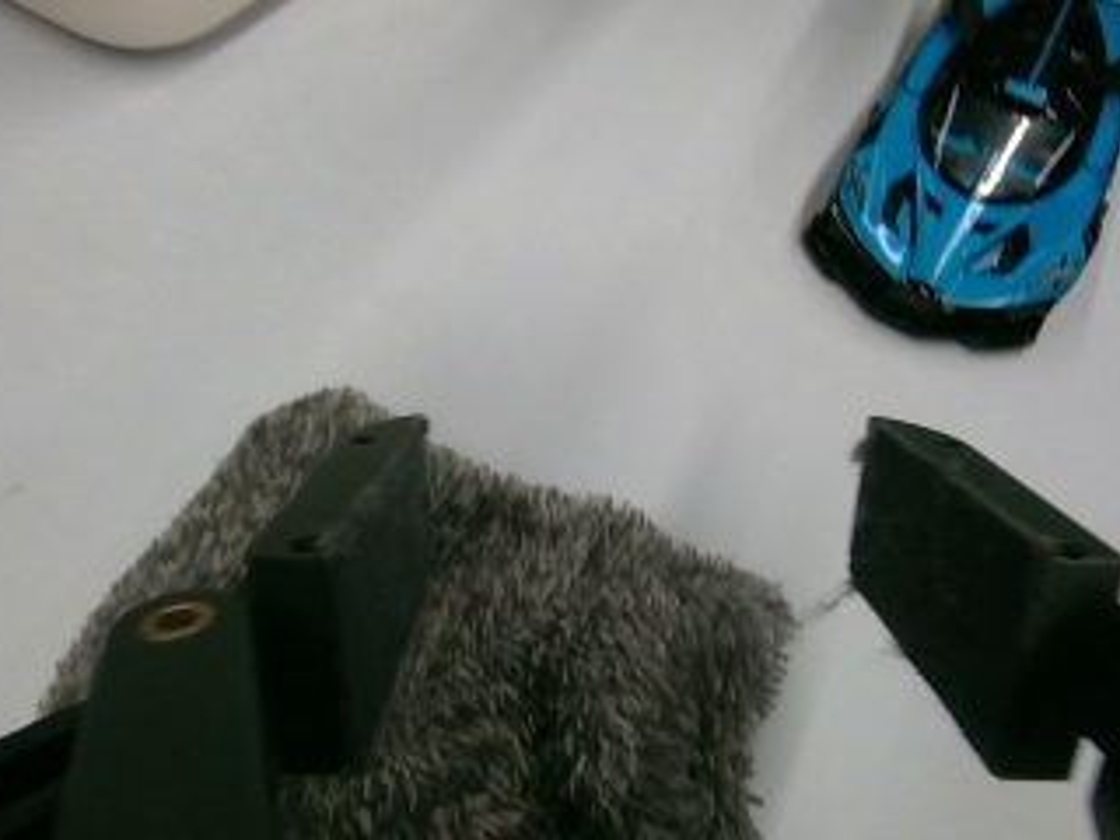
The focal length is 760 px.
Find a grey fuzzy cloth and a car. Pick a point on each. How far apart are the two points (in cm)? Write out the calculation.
Grey fuzzy cloth: at (589, 677), depth ≈ 12.0 cm
Car: at (957, 225), depth ≈ 19.6 cm
Offset across the image ≈ 13.3 cm
Depth offset = 19.6 − 12.0 = 7.6 cm
Distance = √(offset across the image² + depth offset²) = √(13.3² + 7.6²) = 15.3 cm
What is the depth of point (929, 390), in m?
0.197
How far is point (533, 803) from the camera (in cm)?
12.2
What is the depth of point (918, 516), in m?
0.090
